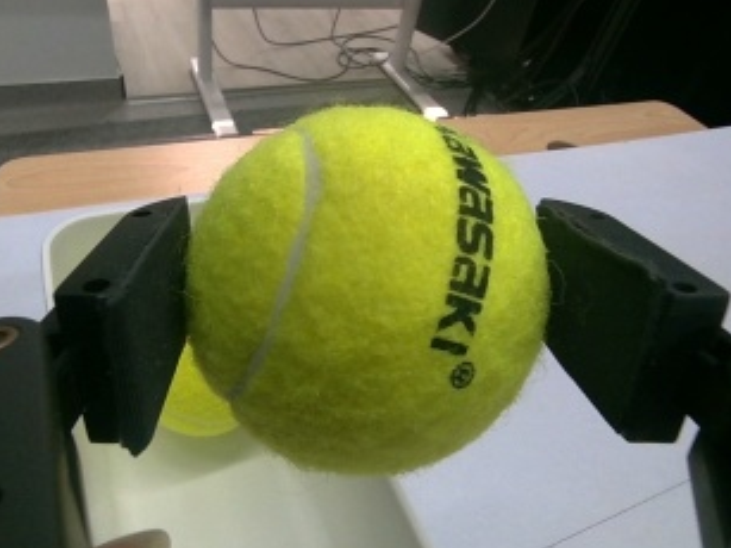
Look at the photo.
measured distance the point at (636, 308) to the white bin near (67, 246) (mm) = 220
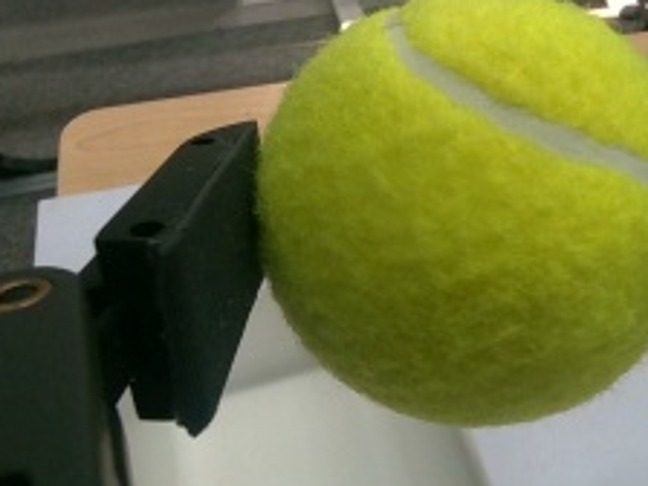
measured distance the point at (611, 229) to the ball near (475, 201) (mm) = 15
